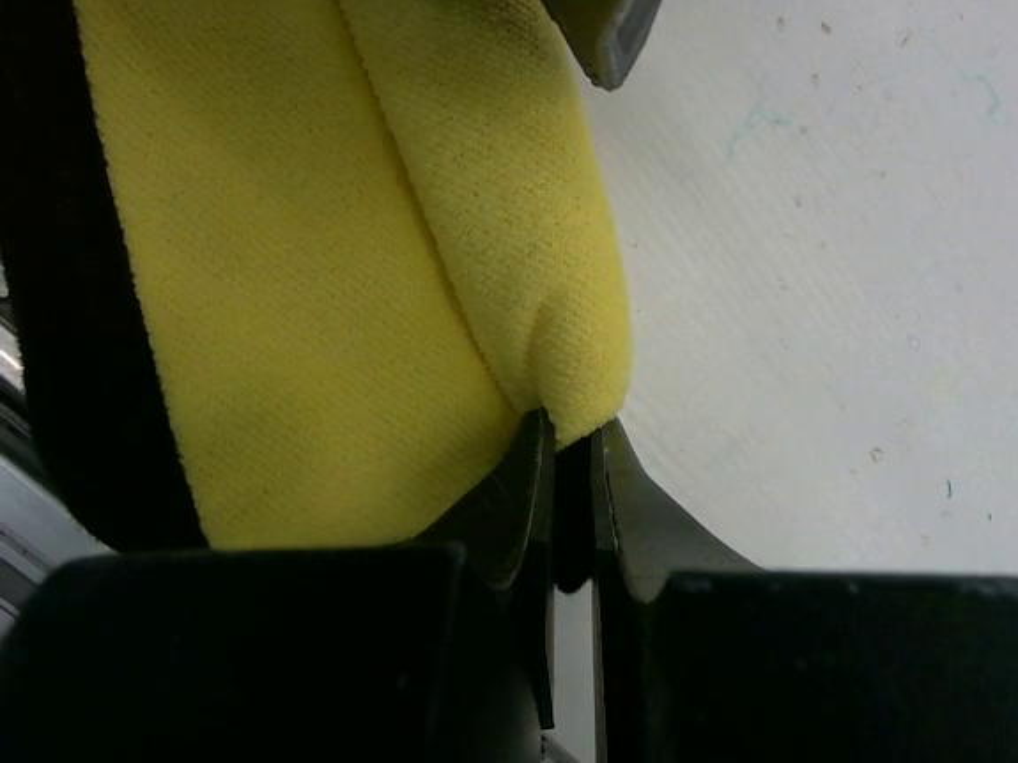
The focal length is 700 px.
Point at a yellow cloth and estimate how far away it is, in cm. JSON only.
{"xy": [360, 197], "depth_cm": 13.6}
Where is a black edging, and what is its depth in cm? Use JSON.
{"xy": [96, 408], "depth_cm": 12.5}
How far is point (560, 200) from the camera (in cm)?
13.6
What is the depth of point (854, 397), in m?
0.197
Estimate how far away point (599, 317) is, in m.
0.137
